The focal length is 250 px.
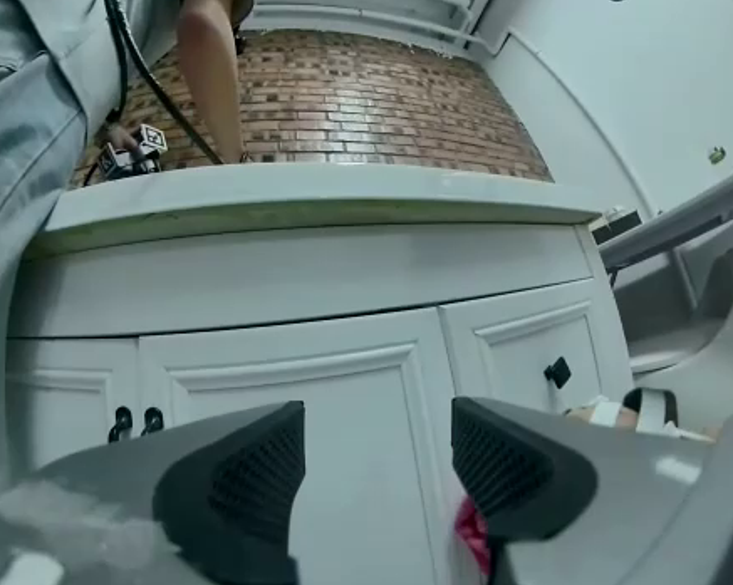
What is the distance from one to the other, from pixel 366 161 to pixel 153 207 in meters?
0.834

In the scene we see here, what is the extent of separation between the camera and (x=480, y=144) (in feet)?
3.401

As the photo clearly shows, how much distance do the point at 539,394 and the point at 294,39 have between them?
1.822 m

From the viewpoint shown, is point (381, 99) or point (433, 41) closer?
point (381, 99)

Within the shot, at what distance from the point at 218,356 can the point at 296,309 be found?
0.254 feet

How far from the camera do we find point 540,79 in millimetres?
987

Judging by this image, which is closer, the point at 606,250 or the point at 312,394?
the point at 312,394

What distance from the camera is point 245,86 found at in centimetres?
85.1

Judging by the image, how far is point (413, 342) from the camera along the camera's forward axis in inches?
9.27

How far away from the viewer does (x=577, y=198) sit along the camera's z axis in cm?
30.4

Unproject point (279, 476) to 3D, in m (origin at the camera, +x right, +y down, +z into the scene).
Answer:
(-0.030, 0.064, 0.075)

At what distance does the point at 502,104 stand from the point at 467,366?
1.731 m

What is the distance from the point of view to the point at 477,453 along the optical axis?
0.075 meters

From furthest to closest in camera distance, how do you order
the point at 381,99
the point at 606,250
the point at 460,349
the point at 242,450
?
1. the point at 381,99
2. the point at 606,250
3. the point at 460,349
4. the point at 242,450

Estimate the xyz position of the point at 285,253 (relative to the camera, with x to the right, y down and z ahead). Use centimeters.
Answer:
(-7.6, -3.5, 22.9)

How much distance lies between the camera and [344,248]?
243mm

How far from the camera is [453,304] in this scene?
0.253 m
